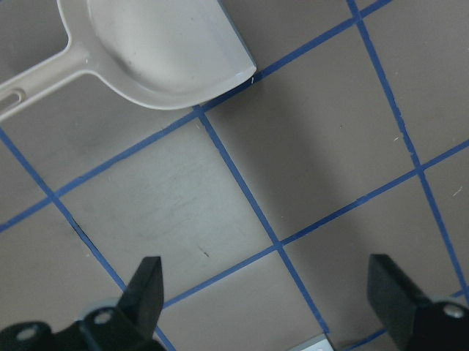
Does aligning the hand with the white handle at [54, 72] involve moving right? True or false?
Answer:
false
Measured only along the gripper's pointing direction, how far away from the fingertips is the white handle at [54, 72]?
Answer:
23.4 cm
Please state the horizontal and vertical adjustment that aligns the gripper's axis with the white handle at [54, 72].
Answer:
left by 21.9 cm / up by 10.3 cm
